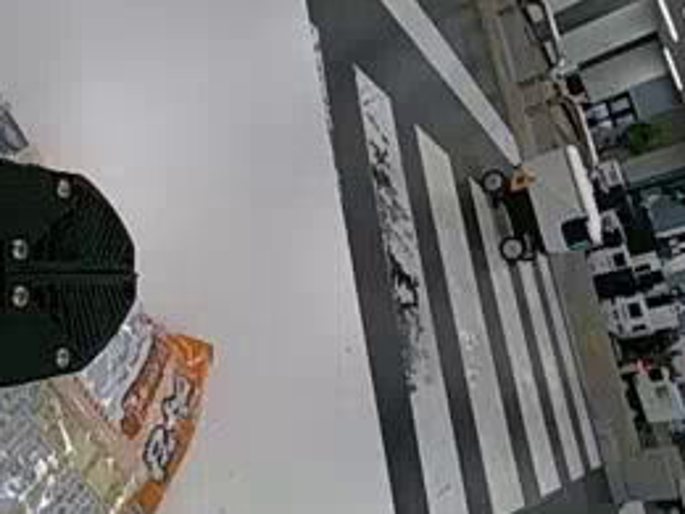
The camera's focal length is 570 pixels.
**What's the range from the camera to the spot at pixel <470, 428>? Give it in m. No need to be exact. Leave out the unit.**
2.9

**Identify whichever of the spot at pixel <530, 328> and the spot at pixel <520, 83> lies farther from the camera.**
spot at pixel <520, 83>

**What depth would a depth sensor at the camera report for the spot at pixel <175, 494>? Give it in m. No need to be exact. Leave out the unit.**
0.3

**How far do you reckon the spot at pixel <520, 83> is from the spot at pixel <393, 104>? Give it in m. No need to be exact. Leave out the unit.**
4.6

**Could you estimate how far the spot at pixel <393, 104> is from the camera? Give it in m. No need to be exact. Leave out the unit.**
3.3

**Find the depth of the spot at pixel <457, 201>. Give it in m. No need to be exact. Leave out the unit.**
3.9

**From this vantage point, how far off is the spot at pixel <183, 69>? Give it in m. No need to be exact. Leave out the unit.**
0.4

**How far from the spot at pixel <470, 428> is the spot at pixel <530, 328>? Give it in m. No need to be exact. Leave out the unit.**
2.0

